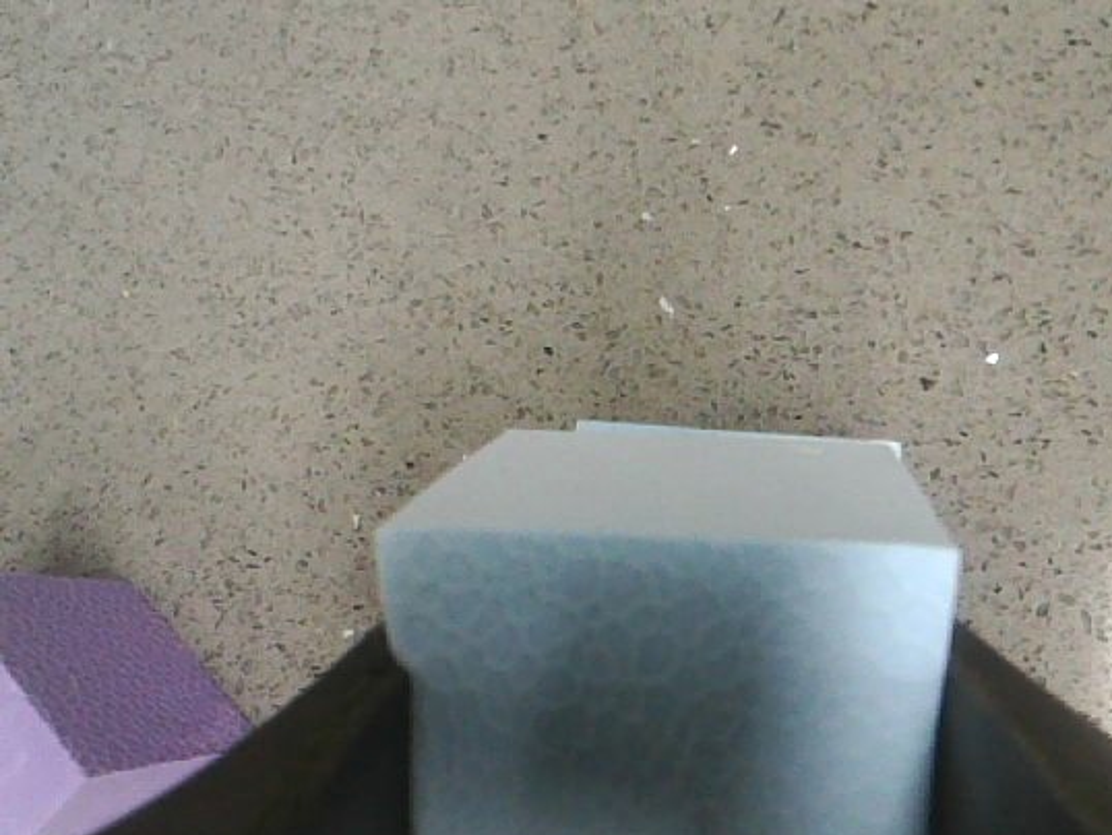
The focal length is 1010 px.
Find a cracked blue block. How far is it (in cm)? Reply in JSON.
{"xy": [672, 639], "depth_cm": 9.8}
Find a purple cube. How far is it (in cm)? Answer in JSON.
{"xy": [112, 712], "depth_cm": 21.9}
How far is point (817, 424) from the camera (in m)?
0.24
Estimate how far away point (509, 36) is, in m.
0.28
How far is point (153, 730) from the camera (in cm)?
22.5
